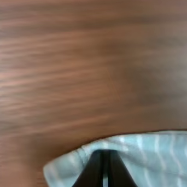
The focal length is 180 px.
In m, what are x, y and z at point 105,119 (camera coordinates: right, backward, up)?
(0.007, -0.098, -0.014)

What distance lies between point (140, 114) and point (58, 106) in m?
0.046

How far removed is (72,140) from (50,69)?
39mm

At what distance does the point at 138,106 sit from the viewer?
9.9 centimetres

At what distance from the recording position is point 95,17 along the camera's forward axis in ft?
0.293

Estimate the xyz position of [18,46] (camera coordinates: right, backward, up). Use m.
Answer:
(-0.035, -0.087, 0.022)

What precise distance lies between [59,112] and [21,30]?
4.4 centimetres

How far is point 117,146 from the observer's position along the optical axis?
0.322 ft

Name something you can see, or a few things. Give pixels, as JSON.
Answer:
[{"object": "hem", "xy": [90, 152]}]

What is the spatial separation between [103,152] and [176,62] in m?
0.065

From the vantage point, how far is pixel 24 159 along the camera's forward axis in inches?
3.74

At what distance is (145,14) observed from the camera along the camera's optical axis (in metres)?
0.092

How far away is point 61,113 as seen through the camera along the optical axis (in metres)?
0.094

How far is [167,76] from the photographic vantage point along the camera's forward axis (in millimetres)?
99

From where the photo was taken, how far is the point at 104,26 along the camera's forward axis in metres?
0.090
